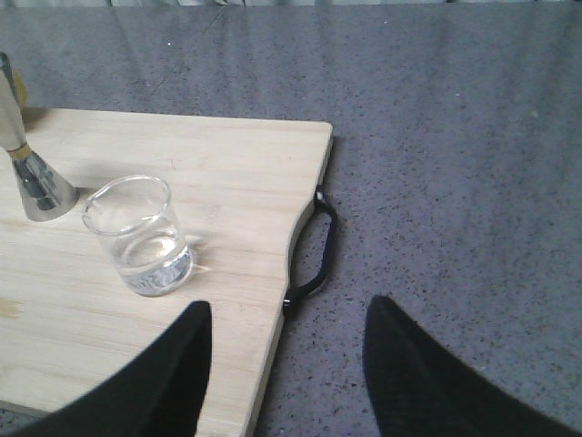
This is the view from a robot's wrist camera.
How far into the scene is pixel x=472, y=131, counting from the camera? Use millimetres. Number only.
399
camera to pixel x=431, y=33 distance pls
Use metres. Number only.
0.550
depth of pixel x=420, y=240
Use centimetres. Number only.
31.2
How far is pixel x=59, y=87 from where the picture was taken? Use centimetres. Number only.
53.5
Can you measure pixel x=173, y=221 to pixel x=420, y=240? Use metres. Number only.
0.168
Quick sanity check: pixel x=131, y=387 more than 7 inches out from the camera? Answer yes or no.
No
